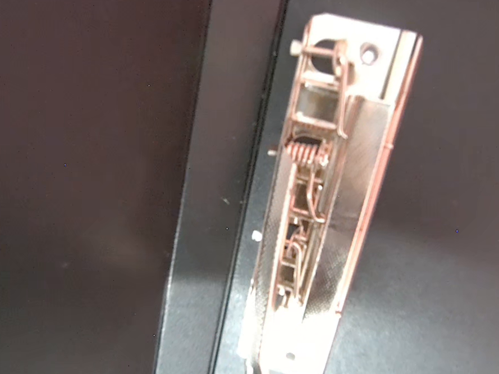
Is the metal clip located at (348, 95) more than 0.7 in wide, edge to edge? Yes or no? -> Yes.
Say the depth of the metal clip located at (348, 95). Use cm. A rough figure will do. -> 10 cm.
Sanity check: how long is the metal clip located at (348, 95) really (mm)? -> 97 mm.
